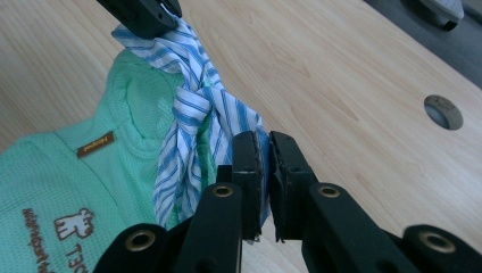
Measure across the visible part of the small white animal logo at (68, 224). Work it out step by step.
Real size ≈ 2.5 cm
Endpoints: (55, 225), (91, 223)
Size in the image = √((91 - 55)² + (225 - 223)²) = 36 px
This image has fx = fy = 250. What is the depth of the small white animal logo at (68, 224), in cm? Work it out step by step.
Depth = focal length · real size / size in the image = 250 · 2.5 / 36 = 17.4 cm
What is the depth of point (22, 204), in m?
0.178
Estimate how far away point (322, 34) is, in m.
0.319
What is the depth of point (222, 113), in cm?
9.8
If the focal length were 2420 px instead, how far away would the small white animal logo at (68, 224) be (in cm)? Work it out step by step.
Depth = focal length · real size / size in the image = 2420 · 2.5 / 36 = 168.1 cm
